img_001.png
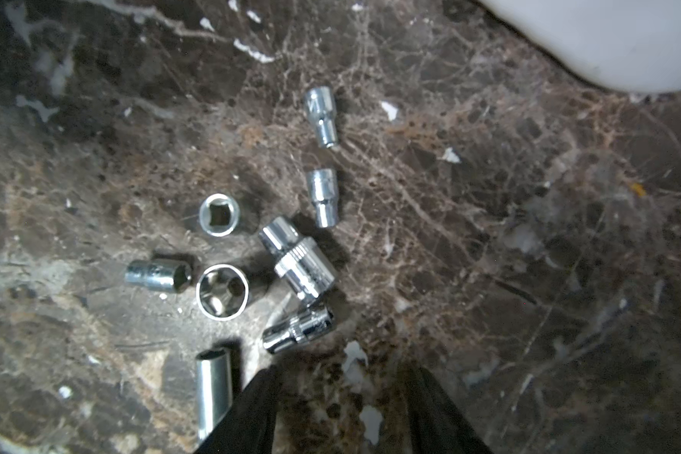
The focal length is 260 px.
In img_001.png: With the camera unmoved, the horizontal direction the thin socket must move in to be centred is right.
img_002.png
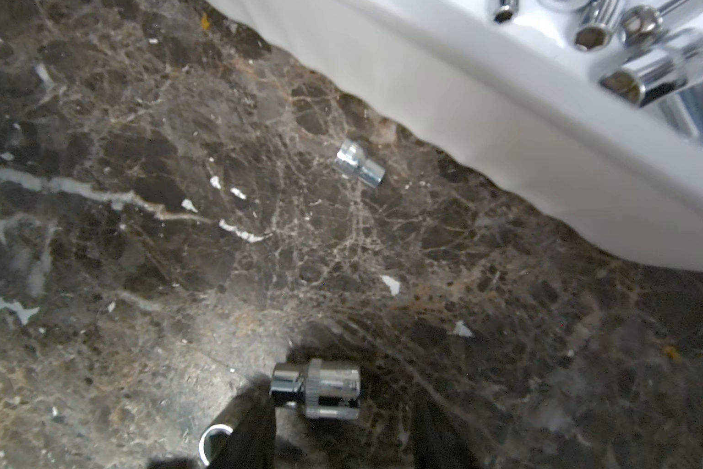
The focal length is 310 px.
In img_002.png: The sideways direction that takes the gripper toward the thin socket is right.
